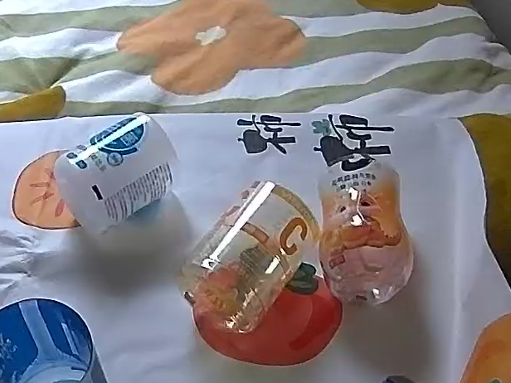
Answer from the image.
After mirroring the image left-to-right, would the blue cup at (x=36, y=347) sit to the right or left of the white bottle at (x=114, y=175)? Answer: right
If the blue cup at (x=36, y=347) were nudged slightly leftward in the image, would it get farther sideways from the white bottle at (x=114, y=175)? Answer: yes
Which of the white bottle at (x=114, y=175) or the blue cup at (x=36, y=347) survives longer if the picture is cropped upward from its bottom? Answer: the white bottle
